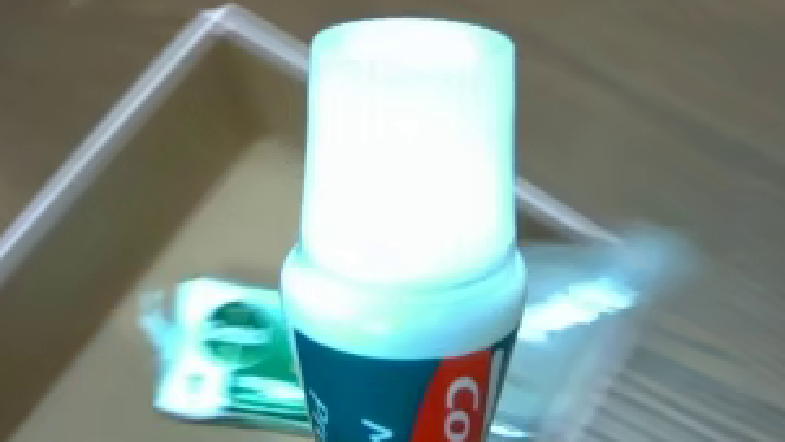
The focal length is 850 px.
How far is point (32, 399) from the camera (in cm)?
36.0
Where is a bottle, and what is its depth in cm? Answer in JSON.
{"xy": [406, 263], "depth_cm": 6.0}
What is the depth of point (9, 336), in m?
0.314
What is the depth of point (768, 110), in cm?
41.1
